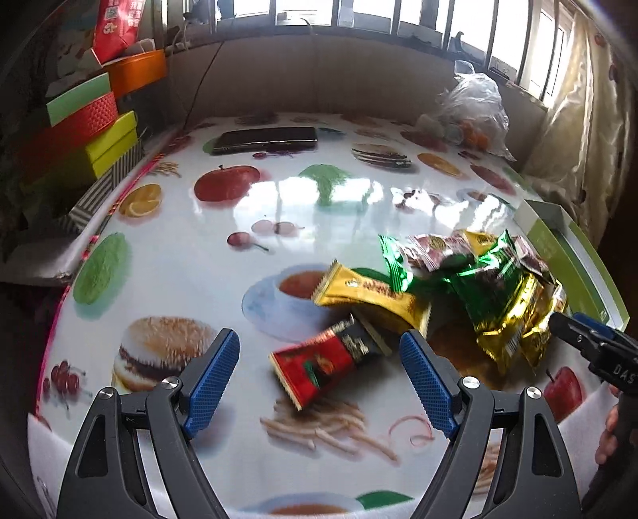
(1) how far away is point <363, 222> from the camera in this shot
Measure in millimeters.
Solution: 231 millimeters.
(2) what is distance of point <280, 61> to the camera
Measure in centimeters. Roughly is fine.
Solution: 39 centimeters.
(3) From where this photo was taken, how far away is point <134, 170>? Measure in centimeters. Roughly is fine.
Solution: 31 centimeters.
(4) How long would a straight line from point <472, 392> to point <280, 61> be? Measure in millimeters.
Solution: 613 millimeters.
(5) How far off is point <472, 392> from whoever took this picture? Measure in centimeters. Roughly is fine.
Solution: 6 centimeters.
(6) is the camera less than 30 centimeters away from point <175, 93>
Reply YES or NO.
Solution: NO.
